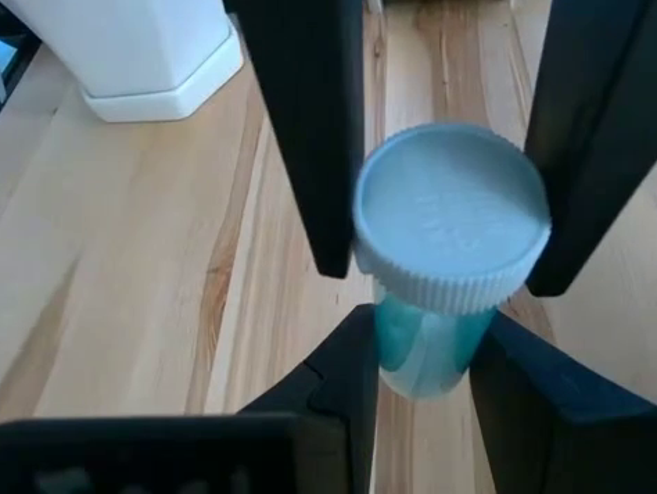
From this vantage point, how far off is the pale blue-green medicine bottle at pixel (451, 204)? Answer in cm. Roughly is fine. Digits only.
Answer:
6
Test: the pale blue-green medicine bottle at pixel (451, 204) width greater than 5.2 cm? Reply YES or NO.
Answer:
NO
